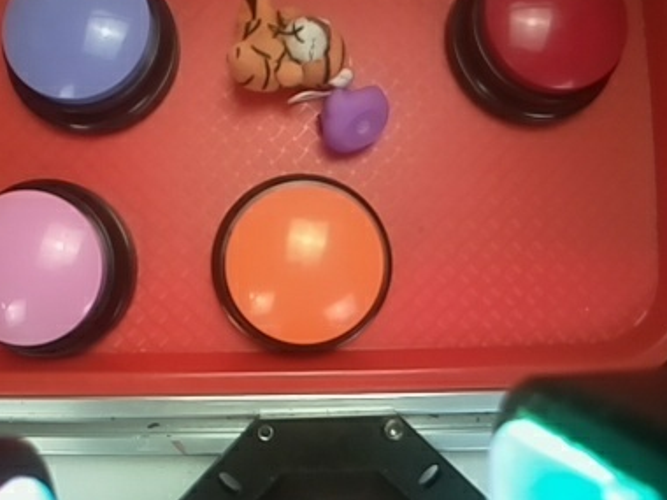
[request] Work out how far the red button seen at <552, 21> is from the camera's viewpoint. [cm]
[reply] The camera is separated from the red button seen at <552, 21> by 27.0 centimeters.
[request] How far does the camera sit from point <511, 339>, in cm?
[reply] The depth of point <511, 339> is 29.9 centimeters.
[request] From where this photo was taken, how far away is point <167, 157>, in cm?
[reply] The camera is separated from point <167, 157> by 28.6 centimeters.
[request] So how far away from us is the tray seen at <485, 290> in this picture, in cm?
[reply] The z-distance from the camera to the tray seen at <485, 290> is 29.9 centimeters.
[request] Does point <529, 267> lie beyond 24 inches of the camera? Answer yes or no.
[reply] No.
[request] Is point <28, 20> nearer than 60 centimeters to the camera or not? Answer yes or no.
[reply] Yes.
